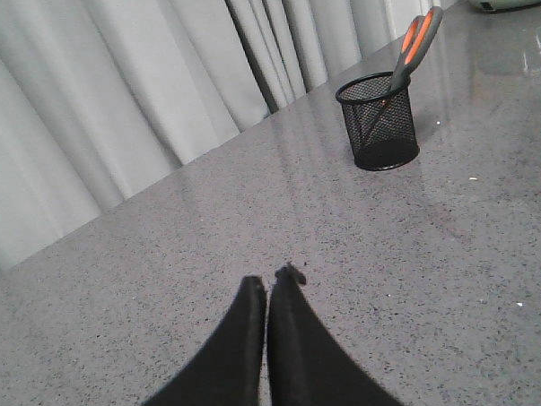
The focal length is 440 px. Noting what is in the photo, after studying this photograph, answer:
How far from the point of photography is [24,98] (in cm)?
58.1

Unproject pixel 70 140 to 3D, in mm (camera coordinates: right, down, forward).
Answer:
(-293, -92, 647)

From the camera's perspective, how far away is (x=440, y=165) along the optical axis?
51.6 centimetres

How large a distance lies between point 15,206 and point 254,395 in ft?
2.117

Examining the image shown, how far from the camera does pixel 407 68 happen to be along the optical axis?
0.496m

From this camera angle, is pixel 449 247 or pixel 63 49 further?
pixel 63 49

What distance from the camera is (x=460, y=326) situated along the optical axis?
1.064ft

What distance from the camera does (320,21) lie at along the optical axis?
936mm

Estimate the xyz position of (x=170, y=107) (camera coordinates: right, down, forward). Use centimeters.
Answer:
(-16.4, -15.8, 72.0)

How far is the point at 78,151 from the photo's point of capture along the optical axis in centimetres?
65.8

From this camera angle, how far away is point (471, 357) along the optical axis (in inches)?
11.92

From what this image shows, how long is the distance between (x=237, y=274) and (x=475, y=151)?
0.310 m

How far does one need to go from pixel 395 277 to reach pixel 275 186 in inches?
9.70

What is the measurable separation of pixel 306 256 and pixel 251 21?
526mm

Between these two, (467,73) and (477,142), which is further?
(467,73)

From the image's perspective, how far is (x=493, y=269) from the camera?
36.0 cm

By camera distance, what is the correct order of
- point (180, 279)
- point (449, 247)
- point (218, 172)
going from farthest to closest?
point (218, 172)
point (180, 279)
point (449, 247)

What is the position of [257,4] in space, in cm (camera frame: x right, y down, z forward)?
(-2.5, -36.3, 79.5)

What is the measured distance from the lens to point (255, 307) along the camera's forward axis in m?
0.094

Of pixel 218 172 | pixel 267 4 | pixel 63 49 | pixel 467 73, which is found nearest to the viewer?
pixel 63 49

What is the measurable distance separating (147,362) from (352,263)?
200 mm

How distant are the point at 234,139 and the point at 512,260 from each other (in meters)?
0.529
